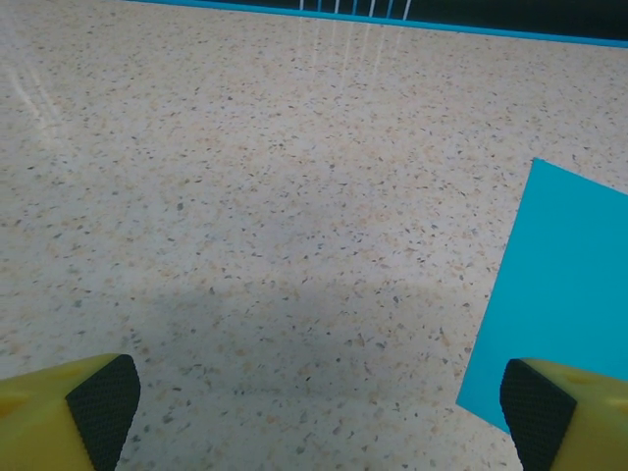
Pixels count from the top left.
The forward distance from the fingertips along the gripper's pointing direction to the blue paper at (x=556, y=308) is 9.3 cm.
In this image, the blue paper sits on the gripper's right.
